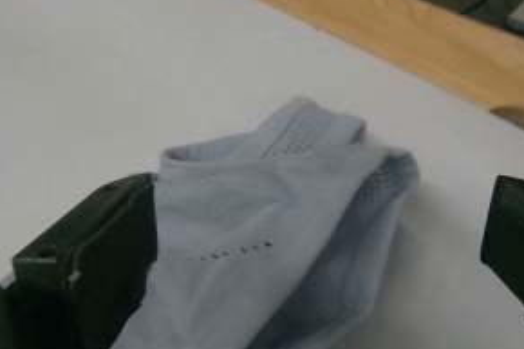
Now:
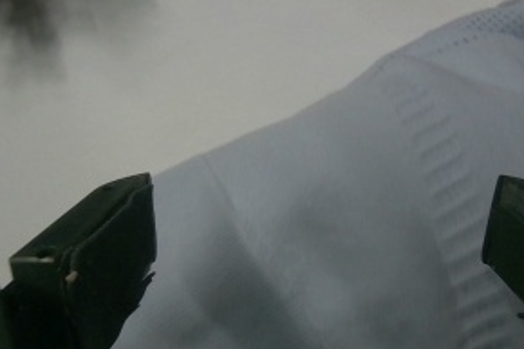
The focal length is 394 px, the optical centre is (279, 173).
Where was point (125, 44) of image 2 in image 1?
out of view
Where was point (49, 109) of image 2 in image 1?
out of view
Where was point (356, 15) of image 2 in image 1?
[45, 148]
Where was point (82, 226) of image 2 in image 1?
on the gripper
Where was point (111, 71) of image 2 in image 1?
out of view
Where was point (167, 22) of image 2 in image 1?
out of view
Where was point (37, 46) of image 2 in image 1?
out of view
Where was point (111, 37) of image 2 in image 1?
out of view
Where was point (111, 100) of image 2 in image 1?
out of view
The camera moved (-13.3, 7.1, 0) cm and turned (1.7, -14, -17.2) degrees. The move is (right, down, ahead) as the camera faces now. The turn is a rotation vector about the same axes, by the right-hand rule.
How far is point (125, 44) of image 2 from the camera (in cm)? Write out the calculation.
Match in image 1: out of view, so can't triangulate
Depth ≈ 30.0 cm
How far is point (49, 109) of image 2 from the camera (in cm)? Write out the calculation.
Match in image 1: out of view, so can't triangulate
Depth ≈ 26.5 cm
